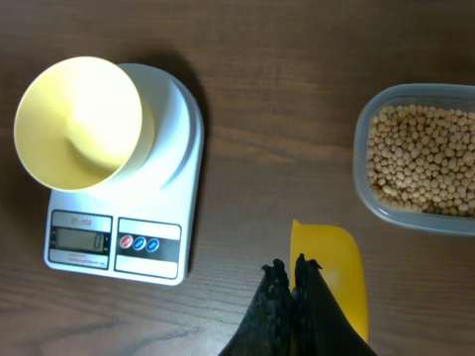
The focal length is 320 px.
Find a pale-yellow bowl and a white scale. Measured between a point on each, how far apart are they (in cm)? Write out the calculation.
Pale-yellow bowl: pixel (84, 125), depth ≈ 32.1 cm
White scale: pixel (118, 226), depth ≈ 32.4 cm
Gap across the image ≈ 10.8 cm
Depth gap = 32.4 − 32.1 = 0.3 cm
Straight-line distance = √(gap across the image² + depth gap²) = √(10.8² + 0.3²) = 10.8 cm
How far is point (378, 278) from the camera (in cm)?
31.7
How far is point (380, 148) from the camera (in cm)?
28.0
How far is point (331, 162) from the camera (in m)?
0.336
